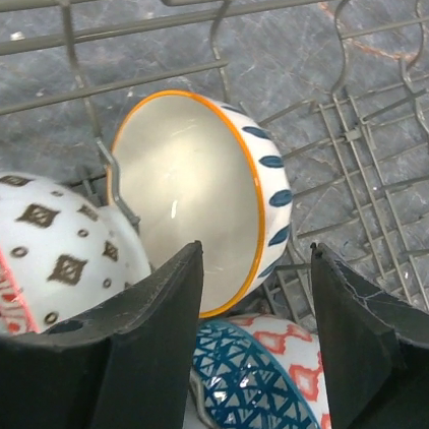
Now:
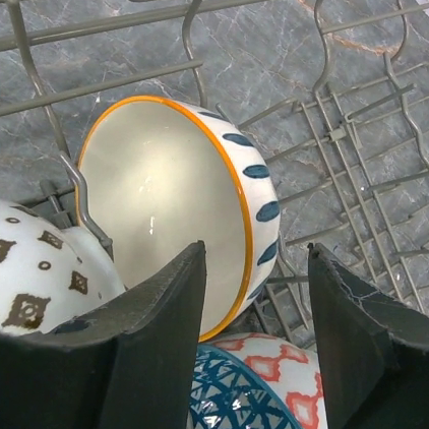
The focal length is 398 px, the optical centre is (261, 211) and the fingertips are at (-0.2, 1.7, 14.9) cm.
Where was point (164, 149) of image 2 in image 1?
[188, 141]
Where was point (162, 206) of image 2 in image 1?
[184, 192]
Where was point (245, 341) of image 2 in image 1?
[255, 319]
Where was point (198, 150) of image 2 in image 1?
[219, 143]
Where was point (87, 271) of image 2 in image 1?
[118, 243]
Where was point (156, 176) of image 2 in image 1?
[180, 165]
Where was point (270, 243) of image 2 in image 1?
[282, 227]
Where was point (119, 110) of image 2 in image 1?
[150, 103]
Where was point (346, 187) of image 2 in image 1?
[358, 186]
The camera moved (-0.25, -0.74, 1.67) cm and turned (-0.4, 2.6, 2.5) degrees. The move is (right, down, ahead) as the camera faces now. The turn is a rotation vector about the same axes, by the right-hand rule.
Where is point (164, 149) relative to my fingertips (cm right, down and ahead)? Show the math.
Match in image 1: (188, 141)
Lens distortion: small
With the camera's turn undone = (188, 141) rotated by (0.4, -2.6, -2.5) degrees = (166, 141)
Shift in y = 141 - 149 = -8 px, too small to triangulate
Depth ~ 17.9 cm
Right of the camera = (x - centre x) * depth / focal length = (164 - 261) * 17.9 / 398 = -4.4 cm
Down from the camera = (y - centre y) * depth / focal length = (149 - 211) * 17.9 / 398 = -2.8 cm
From the fingertips = (right, down, depth) - fingertips = (-4.4, -2.8, 17.9) - (-0.2, 1.7, 14.9) = (-4.2, -4.5, 3.0) cm
Between the fingers? no
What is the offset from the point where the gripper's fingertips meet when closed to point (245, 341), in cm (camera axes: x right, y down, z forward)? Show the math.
Match in image 1: (255, 319)
Lens distortion: small
With the camera's turn undone = (255, 319) rotated by (0.4, -2.6, -2.5) degrees = (242, 317)
Shift in y = 317 - 341 = -24 px
Pixels from centre = 317 - 211 = 106 px
Depth = (focal length * move down - pixels from centre * move ahead) / shift = (398 * (-0.74) - 106 * 1.67) / (-24) = (-294.52 - 177.02) / (-24) = -471.54 / (-24) = 19.6 cm
Right of the camera = (x - centre x) * depth / focal length = (245 - 261) * 19.6 / 398 = -0.8 cm
Down from the camera = (y - centre y) * depth / focal length = (341 - 211) * 19.6 / 398 = 6.4 cm
From the fingertips = (right, down, depth) - fingertips = (-0.8, 6.4, 19.6) - (-0.2, 1.7, 14.9) = (-0.6, 4.7, 4.7) cm
Between the fingers? no
